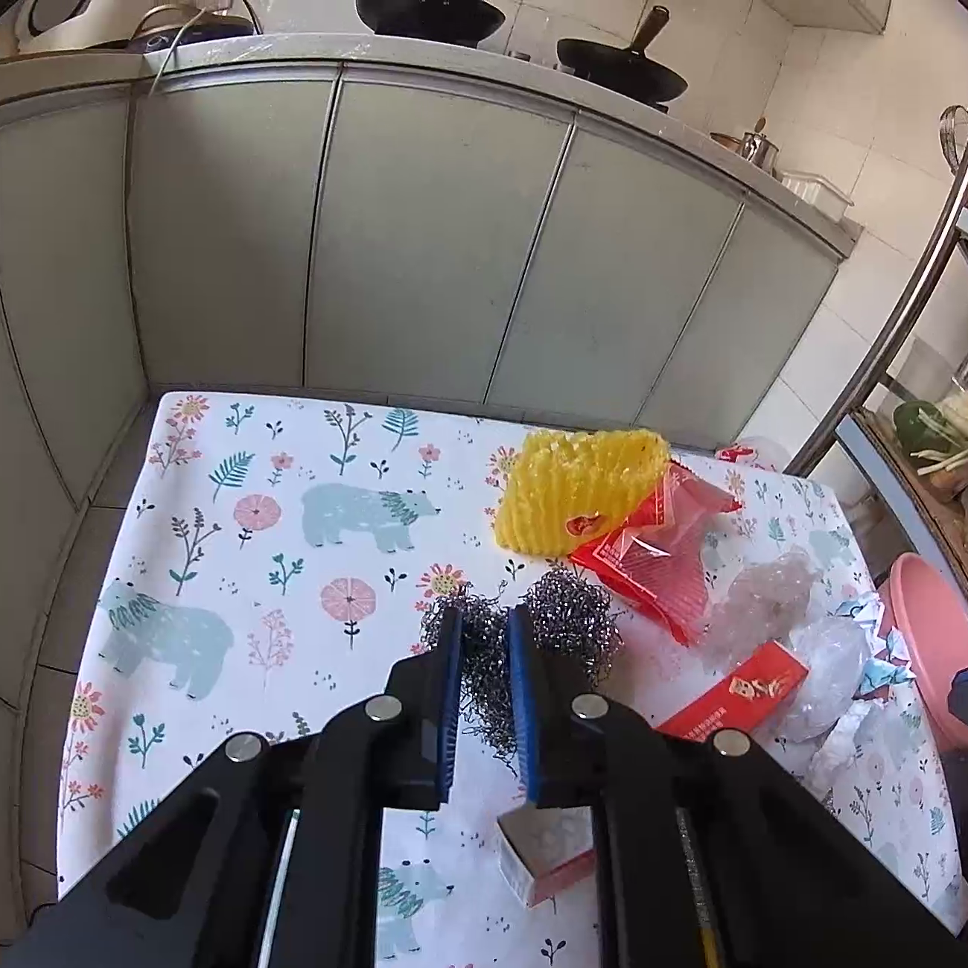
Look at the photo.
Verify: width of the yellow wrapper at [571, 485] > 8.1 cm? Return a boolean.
False

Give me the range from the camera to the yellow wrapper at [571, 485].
Approximately 168 mm.

